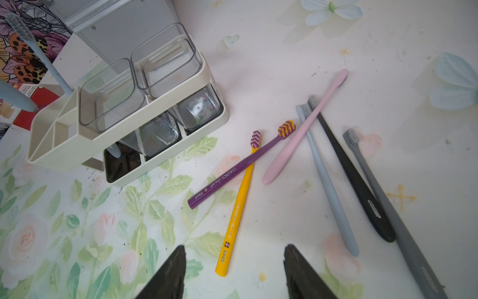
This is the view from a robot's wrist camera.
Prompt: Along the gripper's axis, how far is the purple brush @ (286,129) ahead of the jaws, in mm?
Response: About 150mm.

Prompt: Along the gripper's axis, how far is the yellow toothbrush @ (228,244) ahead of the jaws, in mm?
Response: About 75mm.

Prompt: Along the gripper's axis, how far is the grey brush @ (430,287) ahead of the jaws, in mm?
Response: About 27mm.

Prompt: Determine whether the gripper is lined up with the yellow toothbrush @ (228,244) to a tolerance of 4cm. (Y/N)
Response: N.

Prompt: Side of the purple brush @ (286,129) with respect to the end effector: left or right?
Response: Right.

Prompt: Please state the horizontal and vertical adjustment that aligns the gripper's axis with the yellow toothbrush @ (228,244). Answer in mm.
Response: Left 9mm, down 93mm.

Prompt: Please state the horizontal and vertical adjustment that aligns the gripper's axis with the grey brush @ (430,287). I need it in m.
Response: Right 0.181m, down 0.082m.

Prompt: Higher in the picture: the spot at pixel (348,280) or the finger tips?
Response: The finger tips.

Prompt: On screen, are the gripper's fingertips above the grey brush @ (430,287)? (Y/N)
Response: Y.

